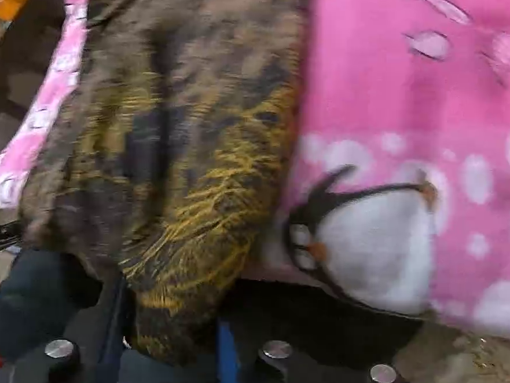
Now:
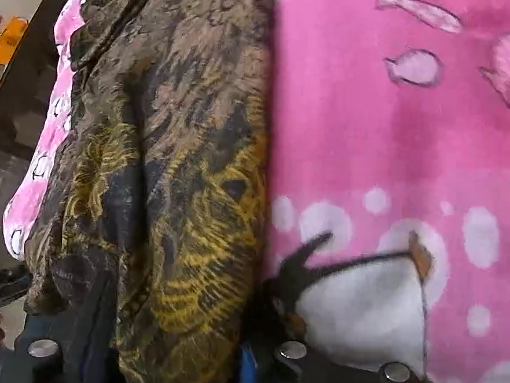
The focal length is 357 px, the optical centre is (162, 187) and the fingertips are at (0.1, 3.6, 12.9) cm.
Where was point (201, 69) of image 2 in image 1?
[234, 30]
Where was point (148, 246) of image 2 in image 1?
[167, 180]
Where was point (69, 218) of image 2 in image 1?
[83, 155]
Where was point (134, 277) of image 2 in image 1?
[151, 206]
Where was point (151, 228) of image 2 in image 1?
[172, 164]
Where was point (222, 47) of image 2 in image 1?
[258, 13]
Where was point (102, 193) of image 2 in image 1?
[122, 132]
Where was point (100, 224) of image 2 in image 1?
[116, 162]
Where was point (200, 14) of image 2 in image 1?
out of view
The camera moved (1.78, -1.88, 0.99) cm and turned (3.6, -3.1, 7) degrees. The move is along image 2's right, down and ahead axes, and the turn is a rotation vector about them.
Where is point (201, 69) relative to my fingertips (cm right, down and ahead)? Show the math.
In image 1: (234, 30)
Lens distortion: too large to triangulate
Estimated depth ≈ 15.8 cm
Right of the camera ≈ 1.8 cm
Down from the camera ≈ -5.4 cm
Offset = (right, down, depth) - fingertips = (1.8, -5.4, 15.8) - (0.1, 3.6, 12.9) = (1.7, -9.0, 2.9) cm
Between the fingers? no
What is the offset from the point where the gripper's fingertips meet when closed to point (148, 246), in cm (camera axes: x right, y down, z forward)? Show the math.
In image 1: (167, 180)
Lens distortion: small
Without the rotation = (167, 180) rotated by (-3.6, 3.1, -7) degrees = (187, 201)
Disparity in y = 201 - 246 = -45 px
Pixels from centre = 201 - 187 = 14 px
Depth = (focal length * move down - pixels from centre * move ahead) / disparity = (357 * (-1.88) - 14 * 0.99) / (-45) = (-671.16 - 13.86) / (-45) = -685.02 / (-45) = 15.2 cm
Right of the camera = (x - centre x) * depth / focal length = (148 - 162) * 15.2 / 357 = -0.6 cm
Down from the camera = (y - centre y) * depth / focal length = (246 - 187) * 15.2 / 357 = 2.5 cm
Offset = (right, down, depth) - fingertips = (-0.6, 2.5, 15.2) - (0.1, 3.6, 12.9) = (-0.7, -1.1, 2.3) cm
Between the fingers? no
